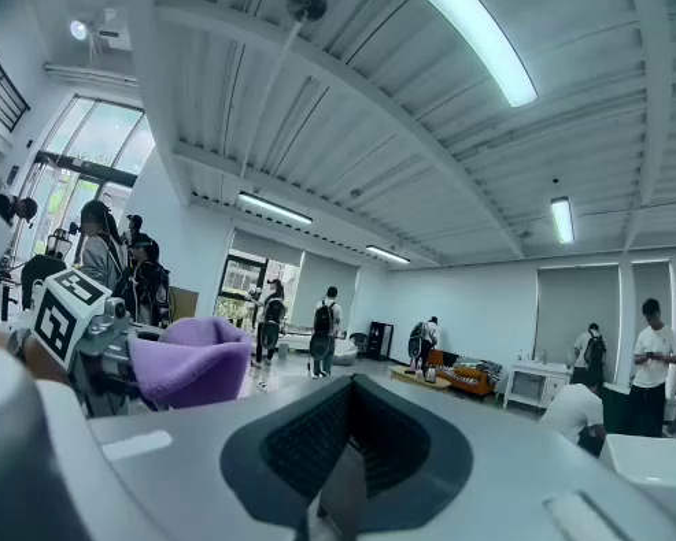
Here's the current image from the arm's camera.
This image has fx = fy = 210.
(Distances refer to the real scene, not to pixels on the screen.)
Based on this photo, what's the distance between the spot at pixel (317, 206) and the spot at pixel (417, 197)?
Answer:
about 152 cm
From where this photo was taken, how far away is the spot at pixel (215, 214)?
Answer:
about 423 cm
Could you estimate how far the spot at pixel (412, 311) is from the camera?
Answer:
about 527 cm
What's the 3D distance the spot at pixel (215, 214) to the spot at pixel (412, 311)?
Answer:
about 535 cm
